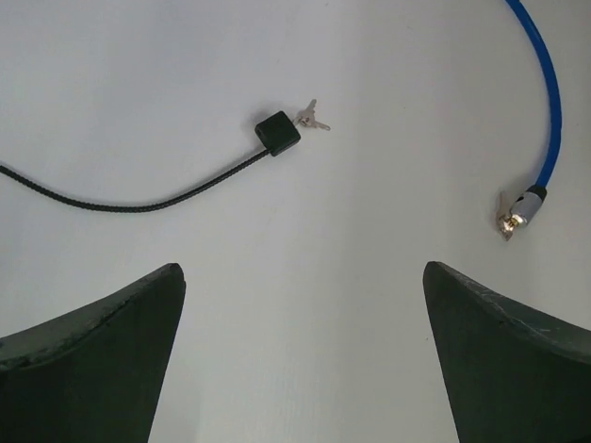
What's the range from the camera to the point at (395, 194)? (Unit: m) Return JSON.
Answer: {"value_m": 0.418}
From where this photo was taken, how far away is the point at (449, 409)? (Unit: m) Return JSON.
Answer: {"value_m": 0.370}
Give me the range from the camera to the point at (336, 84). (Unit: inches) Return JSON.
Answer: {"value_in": 17.3}
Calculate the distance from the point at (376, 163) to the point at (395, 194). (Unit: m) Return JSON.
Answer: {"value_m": 0.038}
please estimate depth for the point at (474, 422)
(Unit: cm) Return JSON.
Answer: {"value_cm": 10.2}
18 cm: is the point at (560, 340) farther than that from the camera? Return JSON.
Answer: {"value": false}
